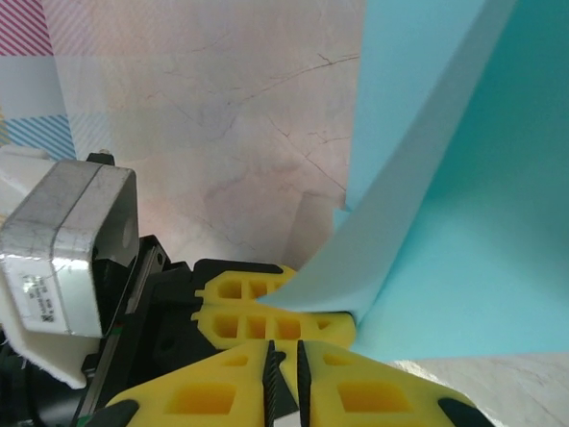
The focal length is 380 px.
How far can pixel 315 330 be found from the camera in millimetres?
147

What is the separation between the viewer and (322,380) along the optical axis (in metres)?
0.068

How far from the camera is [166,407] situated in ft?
0.205

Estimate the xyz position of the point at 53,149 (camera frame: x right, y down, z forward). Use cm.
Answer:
(-36.9, -10.2, 59.5)

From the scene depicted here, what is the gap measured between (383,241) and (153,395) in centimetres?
10.0

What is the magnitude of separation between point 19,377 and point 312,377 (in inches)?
5.72

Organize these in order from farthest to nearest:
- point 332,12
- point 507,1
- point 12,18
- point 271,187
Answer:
point 12,18
point 271,187
point 332,12
point 507,1

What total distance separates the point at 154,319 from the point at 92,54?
1.097 feet

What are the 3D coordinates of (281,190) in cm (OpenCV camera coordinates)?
(-0.2, -1.1, 18.6)

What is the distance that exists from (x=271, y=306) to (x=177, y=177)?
6.47 inches

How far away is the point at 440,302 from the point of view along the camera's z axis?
130 millimetres

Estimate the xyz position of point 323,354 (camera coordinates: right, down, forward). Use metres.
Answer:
(0.008, 0.030, 0.080)

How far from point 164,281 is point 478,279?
120mm

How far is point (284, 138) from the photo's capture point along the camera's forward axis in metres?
0.174

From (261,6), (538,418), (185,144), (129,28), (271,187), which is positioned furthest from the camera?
(129,28)

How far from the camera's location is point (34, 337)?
0.121 m

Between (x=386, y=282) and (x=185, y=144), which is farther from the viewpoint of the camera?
(x=185, y=144)

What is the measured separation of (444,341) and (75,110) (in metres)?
0.528

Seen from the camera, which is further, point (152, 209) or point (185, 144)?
point (152, 209)

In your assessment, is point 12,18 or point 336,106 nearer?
point 336,106

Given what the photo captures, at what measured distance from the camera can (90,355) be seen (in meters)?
0.143

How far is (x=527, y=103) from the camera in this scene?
9.5 centimetres

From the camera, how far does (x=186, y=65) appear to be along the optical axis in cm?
22.9
